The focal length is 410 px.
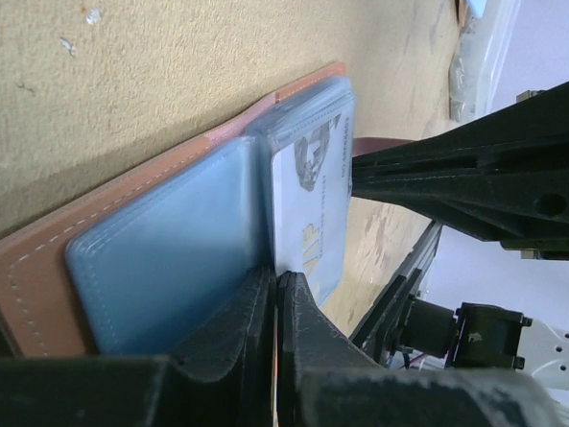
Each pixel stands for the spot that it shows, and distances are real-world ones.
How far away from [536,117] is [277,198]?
0.092m

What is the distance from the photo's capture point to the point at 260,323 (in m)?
0.094

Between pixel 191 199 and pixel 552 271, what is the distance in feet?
2.505

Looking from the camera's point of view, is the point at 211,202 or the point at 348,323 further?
the point at 348,323

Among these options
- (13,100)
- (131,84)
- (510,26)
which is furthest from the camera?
(510,26)

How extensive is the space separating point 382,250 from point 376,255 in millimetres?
15

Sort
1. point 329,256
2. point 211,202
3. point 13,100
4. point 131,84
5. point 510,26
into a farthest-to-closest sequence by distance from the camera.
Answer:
point 510,26, point 329,256, point 211,202, point 131,84, point 13,100

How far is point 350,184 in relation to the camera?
171mm

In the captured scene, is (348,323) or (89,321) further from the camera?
(348,323)

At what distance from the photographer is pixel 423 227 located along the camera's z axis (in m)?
0.587

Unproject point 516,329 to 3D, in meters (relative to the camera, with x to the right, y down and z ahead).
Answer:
(0.253, 0.126, 0.435)

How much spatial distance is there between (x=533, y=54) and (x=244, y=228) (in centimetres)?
69.2

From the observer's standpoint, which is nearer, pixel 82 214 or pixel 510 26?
pixel 82 214

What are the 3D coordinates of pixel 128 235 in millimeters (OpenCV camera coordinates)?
(-33, 5, 89)

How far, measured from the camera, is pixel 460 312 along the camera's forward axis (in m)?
0.484

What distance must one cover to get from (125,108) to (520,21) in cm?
72.6

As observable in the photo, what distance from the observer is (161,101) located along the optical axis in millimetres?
99

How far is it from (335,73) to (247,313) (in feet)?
0.389

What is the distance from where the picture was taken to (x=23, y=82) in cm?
7.2

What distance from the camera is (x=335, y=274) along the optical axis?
0.184 m

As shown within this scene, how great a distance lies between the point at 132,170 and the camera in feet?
0.309

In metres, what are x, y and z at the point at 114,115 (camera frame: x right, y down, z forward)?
(-0.036, -0.021, 0.089)

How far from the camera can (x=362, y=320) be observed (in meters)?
0.377
